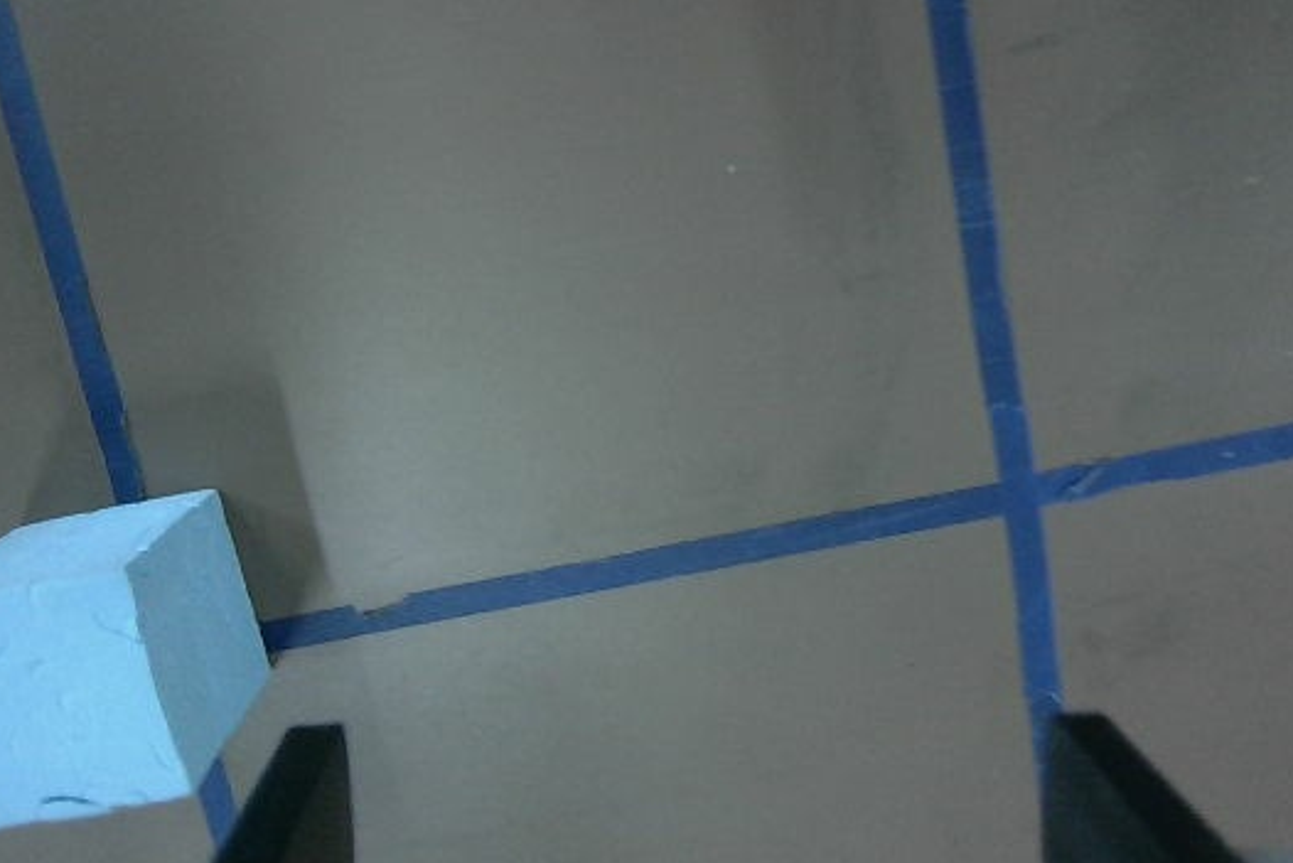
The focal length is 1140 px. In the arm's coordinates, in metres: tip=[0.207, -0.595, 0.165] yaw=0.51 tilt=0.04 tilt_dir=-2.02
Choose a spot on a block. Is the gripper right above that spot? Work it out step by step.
Block: pixel (89, 662)
Going straight down, the gripper lands at: (668, 462)
Offset right in the image ~ -0.138 m
Offset up in the image ~ -0.033 m
Image right, in the arm's axes = (cos(yaw), sin(yaw)) = (cos(0.51), sin(0.51)) = (0.873, 0.488)
Image up, in the arm's axes = (-sin(yaw), cos(yaw)) = (-0.488, 0.873)
Move = offset right * image right + offset up * image up = -0.138 * (0.873, 0.488) + (-0.033) * (-0.488, 0.873) = (-0.104, -0.096) m
New position = tip + move = (0.207, -0.595) + (-0.104, -0.096) = (0.103, -0.691) m
Distance to move = sqrt((-0.104)**2 + (-0.096)**2) = 0.142 m
Lined up (within 0.02 m)? 0.142 >= 0.02, so no
